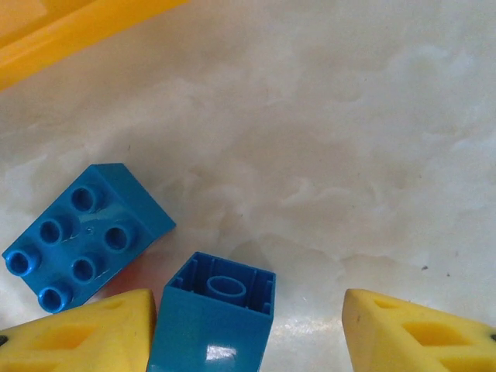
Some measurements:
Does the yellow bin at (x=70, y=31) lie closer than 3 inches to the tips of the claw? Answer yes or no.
No
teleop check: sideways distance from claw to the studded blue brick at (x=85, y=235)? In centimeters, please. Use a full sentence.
Lining my fingers up with the studded blue brick at (x=85, y=235) takes a sideways move of 5.3 centimeters to the left.
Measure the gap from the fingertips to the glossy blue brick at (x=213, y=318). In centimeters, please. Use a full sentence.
The gap from the gripper tips to the glossy blue brick at (x=213, y=318) is around 1.8 centimeters.
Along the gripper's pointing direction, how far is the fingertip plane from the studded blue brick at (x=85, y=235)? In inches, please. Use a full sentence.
Projected onto the approach axis, the distance from the fingertips to the studded blue brick at (x=85, y=235) comes to 0.5 inches.
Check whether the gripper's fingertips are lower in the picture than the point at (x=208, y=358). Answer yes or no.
No.
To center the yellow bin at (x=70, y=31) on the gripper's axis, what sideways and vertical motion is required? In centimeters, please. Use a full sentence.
Move the gripper 6.3 centimeters to the left and 7.6 centimeters up.
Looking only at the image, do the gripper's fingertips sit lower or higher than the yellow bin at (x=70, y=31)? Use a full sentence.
In the image, the gripper's fingertips appear lower than the yellow bin at (x=70, y=31).
